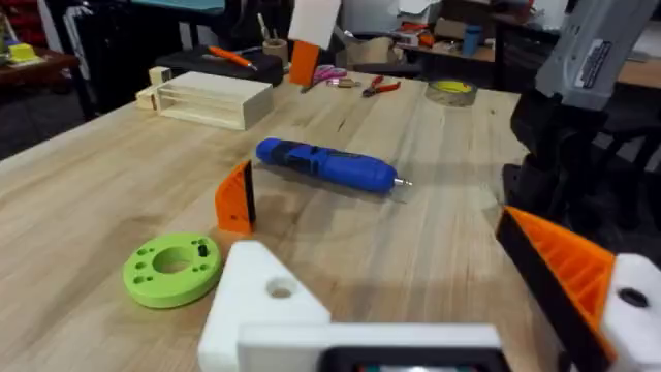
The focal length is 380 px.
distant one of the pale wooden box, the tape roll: tape roll
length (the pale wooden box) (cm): 22
